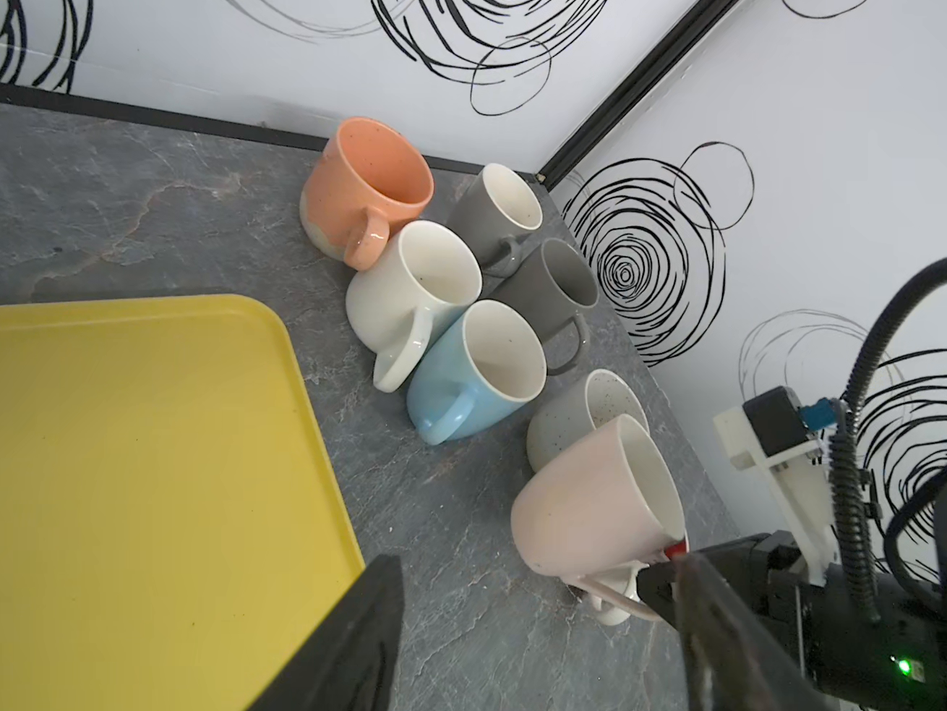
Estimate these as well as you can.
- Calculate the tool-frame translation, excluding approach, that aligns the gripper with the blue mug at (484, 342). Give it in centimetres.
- 4.1cm left and 11.7cm down
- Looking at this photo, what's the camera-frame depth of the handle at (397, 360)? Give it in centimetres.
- 36.3cm
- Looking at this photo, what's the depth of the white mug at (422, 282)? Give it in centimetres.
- 40.7cm
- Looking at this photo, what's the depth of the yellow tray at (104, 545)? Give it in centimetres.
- 24.5cm
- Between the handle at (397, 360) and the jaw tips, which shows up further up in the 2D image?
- the handle at (397, 360)
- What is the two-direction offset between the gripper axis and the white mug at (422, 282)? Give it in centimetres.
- 9.4cm left and 8.4cm down
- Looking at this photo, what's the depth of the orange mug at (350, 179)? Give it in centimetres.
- 37.6cm
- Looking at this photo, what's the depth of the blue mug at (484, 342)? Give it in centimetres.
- 39.1cm
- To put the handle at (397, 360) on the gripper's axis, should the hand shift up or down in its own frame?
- down
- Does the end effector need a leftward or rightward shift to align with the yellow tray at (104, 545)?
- left
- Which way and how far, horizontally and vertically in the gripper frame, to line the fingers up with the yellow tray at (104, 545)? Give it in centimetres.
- 21.9cm left and 12.6cm down
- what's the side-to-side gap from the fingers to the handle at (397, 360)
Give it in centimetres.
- 10.3cm left
